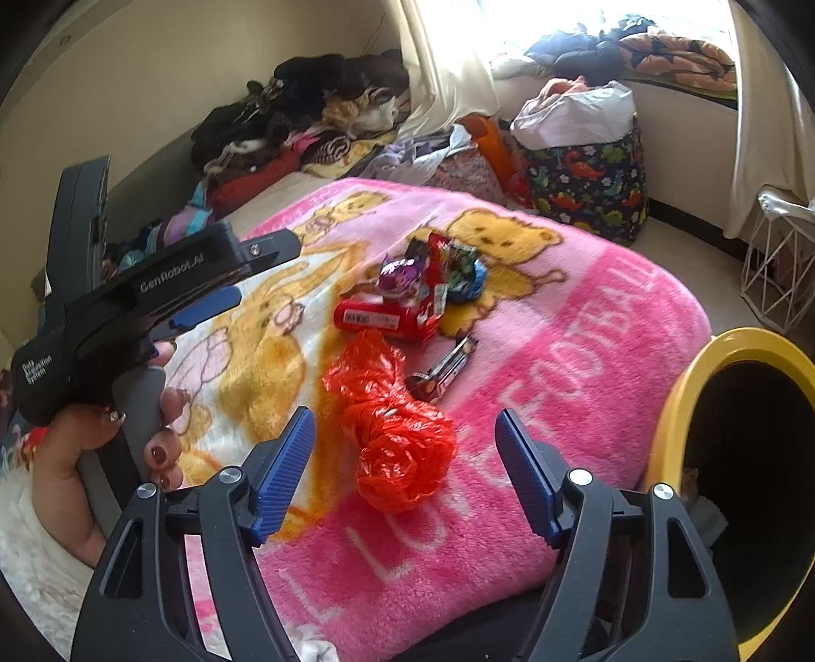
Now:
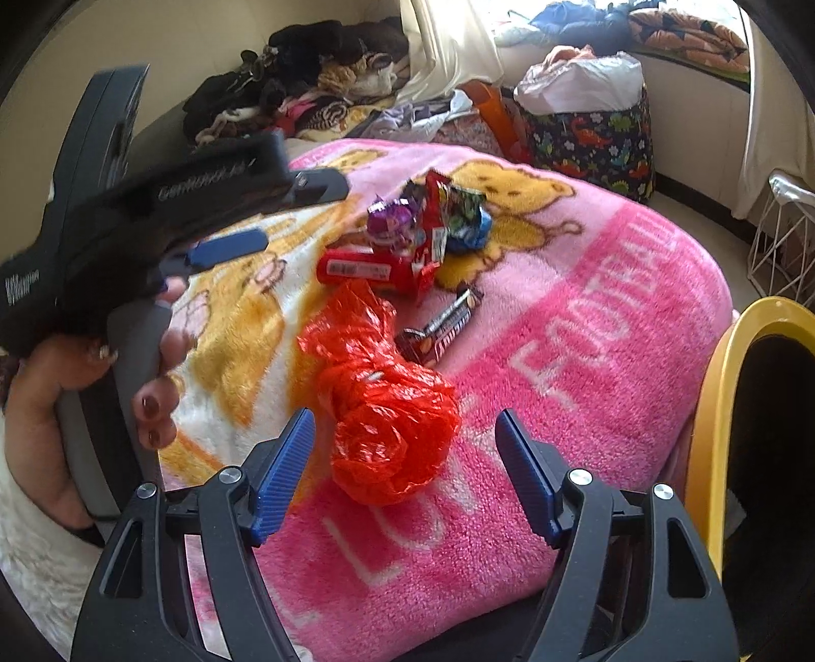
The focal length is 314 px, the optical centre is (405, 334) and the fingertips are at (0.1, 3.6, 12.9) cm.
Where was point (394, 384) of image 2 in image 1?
[406, 418]
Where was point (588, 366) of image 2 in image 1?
[564, 400]
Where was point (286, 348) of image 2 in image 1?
[309, 386]
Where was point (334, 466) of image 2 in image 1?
[359, 482]
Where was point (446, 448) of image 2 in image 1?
[447, 467]
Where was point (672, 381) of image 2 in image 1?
[640, 409]
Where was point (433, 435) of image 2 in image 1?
[436, 457]
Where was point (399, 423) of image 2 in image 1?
[410, 448]
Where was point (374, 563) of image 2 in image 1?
[388, 562]
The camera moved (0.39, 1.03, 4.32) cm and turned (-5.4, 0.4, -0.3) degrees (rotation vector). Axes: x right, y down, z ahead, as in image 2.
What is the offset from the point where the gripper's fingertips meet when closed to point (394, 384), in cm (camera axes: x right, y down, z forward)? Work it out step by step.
Match in image 1: (406, 418)
Lens distortion: small
Without the rotation = (406, 418) rotated by (5.4, -0.4, 0.3) degrees = (403, 387)
Parallax in x = 403 − 394 = 9 px, too small to triangulate
Estimated depth ≈ 14.7 cm
Right of the camera = (x − centre x) × depth ÷ focal length = (394 − 405) × 14.7 ÷ 314 = -0.5 cm
Down from the camera = (y − centre y) × depth ÷ focal length = (384 − 334) × 14.7 ÷ 314 = 2.3 cm
From the fingertips = (right, down, depth) − fingertips = (-0.5, 2.3, 14.7) − (0.1, 3.6, 12.9) = (-0.6, -1.3, 1.8) cm
Between the fingers? no
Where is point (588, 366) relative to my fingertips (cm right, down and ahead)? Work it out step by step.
Match in image 1: (564, 400)
Lens distortion: too large to triangulate
Estimated depth ≈ 16.9 cm
Right of the camera ≈ 11.2 cm
Down from the camera ≈ 2.0 cm
From the fingertips = (right, down, depth) − fingertips = (11.2, 2.0, 16.9) − (0.1, 3.6, 12.9) = (11.1, -1.6, 4.0) cm
Between the fingers? no
